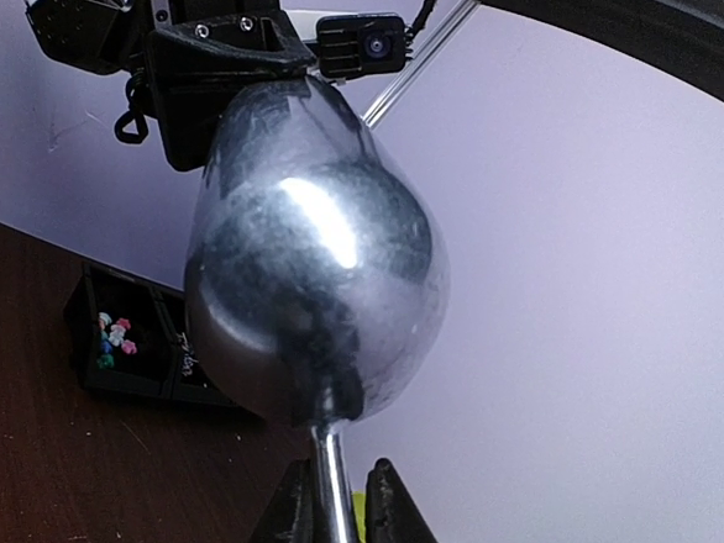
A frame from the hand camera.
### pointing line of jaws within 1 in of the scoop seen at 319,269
nope

